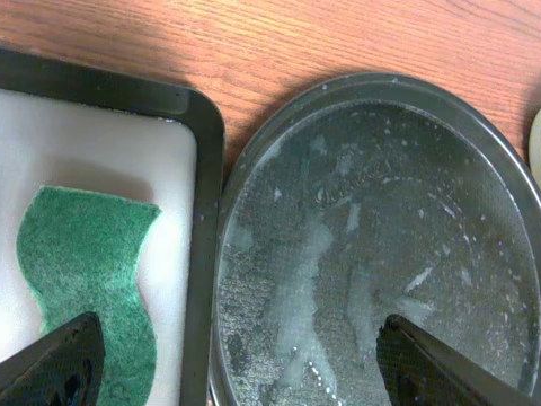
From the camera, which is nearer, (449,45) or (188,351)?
(188,351)

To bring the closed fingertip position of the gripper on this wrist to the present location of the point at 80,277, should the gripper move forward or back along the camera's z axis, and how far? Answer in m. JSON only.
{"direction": "forward", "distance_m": 0.083}

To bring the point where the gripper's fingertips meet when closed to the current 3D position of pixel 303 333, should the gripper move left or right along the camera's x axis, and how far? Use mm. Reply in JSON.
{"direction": "right", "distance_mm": 31}

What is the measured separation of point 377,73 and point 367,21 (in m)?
0.068

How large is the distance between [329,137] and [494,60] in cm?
25.0

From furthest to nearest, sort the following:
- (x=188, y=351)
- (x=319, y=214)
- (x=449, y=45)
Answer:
1. (x=449, y=45)
2. (x=319, y=214)
3. (x=188, y=351)

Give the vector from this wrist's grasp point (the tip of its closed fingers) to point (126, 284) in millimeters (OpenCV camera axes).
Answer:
(-67, 9, 93)

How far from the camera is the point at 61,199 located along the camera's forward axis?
0.177 meters

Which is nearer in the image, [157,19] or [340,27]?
[157,19]

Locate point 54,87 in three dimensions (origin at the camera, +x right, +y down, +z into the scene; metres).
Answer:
(-0.124, -0.067, 0.200)

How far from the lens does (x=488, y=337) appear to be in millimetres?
335

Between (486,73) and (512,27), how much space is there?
0.283 ft

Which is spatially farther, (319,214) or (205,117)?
(319,214)

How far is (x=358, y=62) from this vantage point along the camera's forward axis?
1.078ft

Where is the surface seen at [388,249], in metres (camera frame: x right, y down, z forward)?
(0.094, 0.038, 0.303)

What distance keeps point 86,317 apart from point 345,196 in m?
0.234

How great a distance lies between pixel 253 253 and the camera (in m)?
0.252

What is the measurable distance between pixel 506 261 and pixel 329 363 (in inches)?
8.41

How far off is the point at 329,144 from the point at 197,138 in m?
0.108

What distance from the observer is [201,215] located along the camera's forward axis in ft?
0.742

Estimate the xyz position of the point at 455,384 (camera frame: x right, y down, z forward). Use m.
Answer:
(0.032, 0.031, 0.065)

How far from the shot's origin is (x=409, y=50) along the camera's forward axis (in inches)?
14.15

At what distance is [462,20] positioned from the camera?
40.1cm

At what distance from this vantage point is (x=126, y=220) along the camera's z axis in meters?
0.191

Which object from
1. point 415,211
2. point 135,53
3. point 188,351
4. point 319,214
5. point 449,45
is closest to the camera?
point 188,351

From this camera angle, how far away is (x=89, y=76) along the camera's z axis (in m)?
0.195

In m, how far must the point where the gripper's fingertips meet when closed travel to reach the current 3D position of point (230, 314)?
0.149
